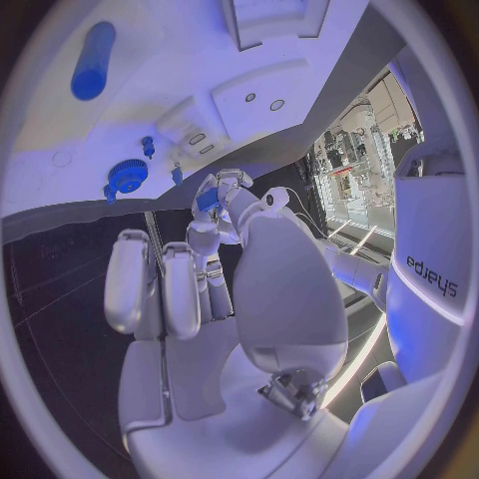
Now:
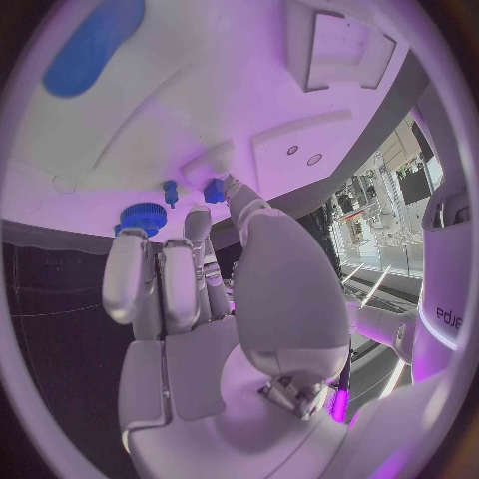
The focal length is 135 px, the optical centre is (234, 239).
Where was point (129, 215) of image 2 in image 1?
[115, 173]
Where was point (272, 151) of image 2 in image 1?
[231, 100]
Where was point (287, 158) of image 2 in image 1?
[248, 104]
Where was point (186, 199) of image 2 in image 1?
[161, 150]
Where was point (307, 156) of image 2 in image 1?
[268, 102]
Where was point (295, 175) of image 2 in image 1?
[262, 120]
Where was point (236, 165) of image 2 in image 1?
[200, 115]
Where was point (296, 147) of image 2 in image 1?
[253, 94]
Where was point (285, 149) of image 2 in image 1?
[243, 97]
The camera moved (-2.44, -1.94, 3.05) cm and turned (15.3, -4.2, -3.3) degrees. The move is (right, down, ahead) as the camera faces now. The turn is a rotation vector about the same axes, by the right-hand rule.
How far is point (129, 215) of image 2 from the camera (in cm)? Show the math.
Same point in image 1: (115, 173)
Lens distortion: too large to triangulate
Depth by eye ≈ 12.6 cm
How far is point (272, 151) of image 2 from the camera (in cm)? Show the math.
Same point in image 1: (231, 100)
Lens distortion: too large to triangulate
Depth by eye ≈ 11.5 cm
